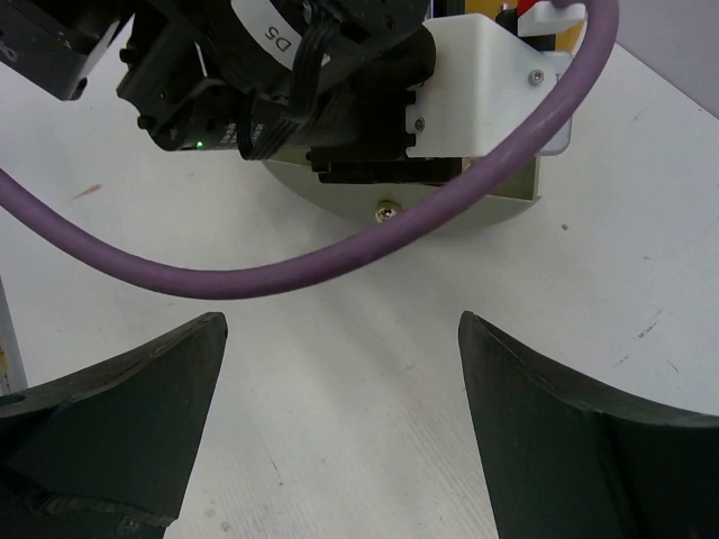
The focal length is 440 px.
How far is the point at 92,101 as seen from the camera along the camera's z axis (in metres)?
0.516

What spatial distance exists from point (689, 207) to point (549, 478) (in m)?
0.437

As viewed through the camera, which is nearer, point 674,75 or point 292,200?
point 292,200

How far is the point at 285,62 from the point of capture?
13.2 centimetres

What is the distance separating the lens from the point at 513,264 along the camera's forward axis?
393 millimetres

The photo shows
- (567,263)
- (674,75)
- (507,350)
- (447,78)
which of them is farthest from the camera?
(674,75)

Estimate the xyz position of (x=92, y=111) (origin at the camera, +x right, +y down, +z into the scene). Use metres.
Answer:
(-0.312, -0.192, 0.508)

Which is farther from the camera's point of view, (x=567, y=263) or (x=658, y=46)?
(x=658, y=46)

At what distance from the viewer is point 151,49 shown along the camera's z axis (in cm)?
14.9

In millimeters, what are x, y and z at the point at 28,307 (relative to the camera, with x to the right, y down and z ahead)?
(-307, 29, 403)

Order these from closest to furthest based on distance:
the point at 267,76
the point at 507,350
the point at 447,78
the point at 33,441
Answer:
1. the point at 33,441
2. the point at 507,350
3. the point at 267,76
4. the point at 447,78

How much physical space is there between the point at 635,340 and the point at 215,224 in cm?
38.9

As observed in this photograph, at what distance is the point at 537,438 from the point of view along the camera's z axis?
8.7 cm

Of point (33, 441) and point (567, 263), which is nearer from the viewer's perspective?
point (33, 441)

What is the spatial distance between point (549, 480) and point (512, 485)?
0.022 m

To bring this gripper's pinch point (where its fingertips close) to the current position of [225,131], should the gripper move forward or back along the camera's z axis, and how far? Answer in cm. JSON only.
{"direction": "forward", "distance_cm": 2.2}

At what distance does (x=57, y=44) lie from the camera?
13.6 centimetres

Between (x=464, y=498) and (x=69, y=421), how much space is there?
30.7 centimetres

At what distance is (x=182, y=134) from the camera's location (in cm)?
16.6

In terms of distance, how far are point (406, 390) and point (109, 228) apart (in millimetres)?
330

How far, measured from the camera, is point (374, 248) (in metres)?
0.096

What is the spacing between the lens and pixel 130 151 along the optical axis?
0.478m

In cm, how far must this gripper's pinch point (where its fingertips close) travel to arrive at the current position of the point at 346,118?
10.4

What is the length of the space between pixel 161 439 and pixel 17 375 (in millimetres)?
373

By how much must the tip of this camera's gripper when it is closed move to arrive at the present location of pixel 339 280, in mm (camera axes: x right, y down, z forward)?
(-12, -13, 247)

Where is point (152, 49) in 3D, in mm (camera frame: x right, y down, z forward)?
(-71, -77, 148)

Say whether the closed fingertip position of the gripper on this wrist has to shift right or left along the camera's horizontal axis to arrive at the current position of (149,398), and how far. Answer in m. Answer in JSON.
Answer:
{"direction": "left", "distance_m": 0.040}
